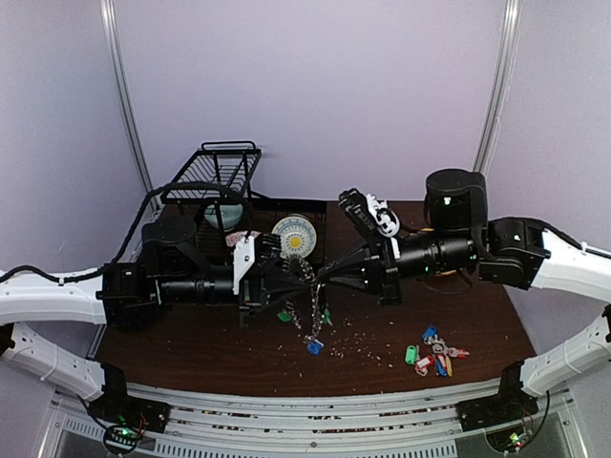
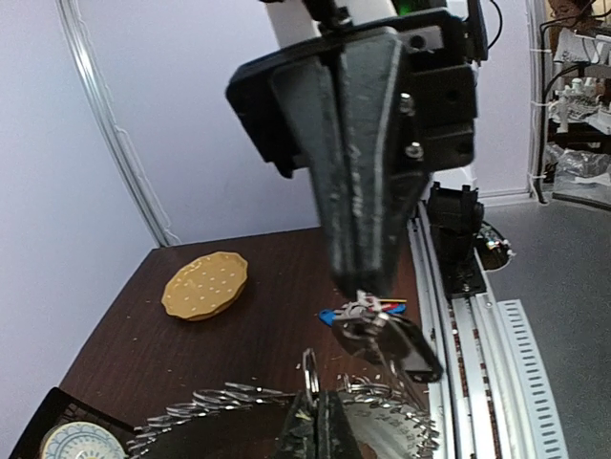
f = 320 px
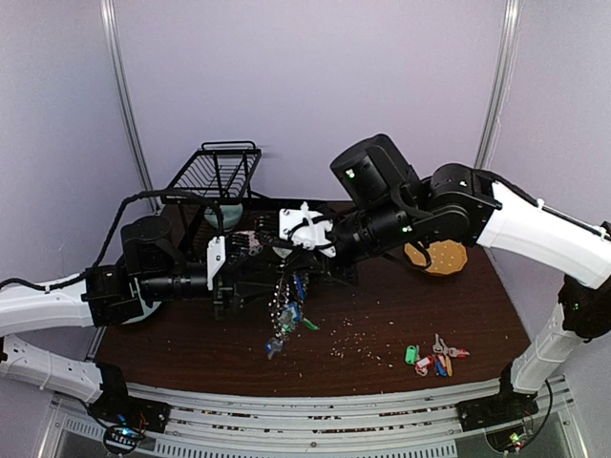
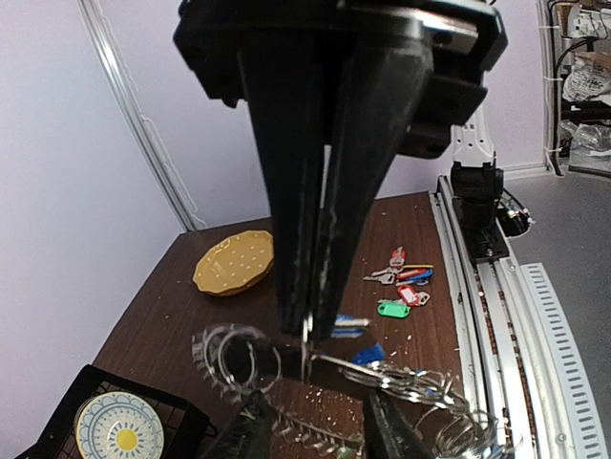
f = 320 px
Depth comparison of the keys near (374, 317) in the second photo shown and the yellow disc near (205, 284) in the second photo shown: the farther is the yellow disc.
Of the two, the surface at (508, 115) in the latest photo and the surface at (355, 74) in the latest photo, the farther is the surface at (508, 115) in the latest photo.
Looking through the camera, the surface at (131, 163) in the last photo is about 752 mm away.
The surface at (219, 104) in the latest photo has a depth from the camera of 712 mm.
